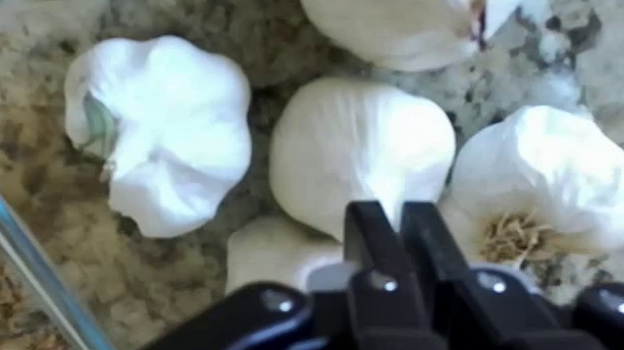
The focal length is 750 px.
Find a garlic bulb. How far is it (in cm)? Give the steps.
Location: (364, 143)
Endpoints: (273, 128), (440, 191)
Size in pixels = √((440 − 273)² + (191 − 128)²) = 178 px
Physical size ≈ 4.7 cm
Depth = focal length × physical size ÷ size in pixels = 750 × 4.7 ÷ 178 = 19.8 cm
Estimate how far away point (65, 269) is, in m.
0.242
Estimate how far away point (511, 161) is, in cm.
18.5
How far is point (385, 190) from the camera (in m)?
0.184
